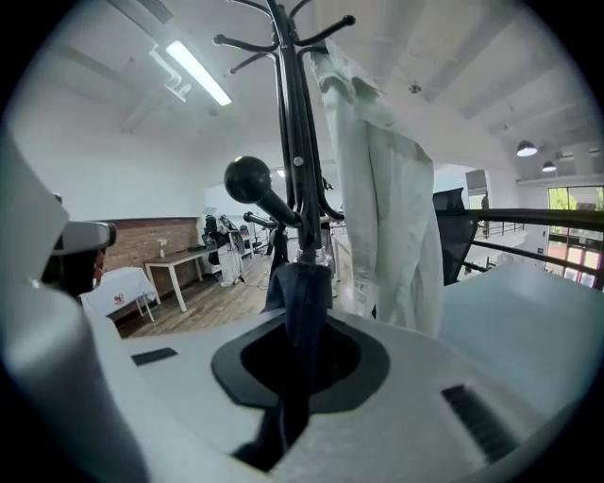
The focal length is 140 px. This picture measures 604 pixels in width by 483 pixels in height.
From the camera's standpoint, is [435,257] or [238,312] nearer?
[435,257]

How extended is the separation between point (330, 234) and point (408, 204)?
1590mm

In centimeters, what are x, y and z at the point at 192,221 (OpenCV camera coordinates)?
(-243.6, -38.7, 263.6)

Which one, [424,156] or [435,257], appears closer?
[424,156]

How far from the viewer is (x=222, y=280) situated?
8.804 ft

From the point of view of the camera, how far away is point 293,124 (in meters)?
0.163

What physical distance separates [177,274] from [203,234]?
1035 mm

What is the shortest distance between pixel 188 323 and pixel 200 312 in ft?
0.814

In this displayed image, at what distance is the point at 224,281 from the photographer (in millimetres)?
2470

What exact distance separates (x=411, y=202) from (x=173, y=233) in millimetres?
3350

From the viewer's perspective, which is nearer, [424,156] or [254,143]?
[424,156]

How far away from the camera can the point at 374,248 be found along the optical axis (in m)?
0.218

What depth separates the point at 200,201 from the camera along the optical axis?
2794 millimetres

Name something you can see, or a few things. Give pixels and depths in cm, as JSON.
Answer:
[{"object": "white garment", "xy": [377, 208], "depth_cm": 21.7}]

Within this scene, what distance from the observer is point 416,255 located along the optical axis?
18.2cm

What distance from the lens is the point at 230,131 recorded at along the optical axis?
2.506 m

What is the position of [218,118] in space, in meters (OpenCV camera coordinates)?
(-1.697, -2.410, 2.076)

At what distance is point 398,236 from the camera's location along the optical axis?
0.197 meters
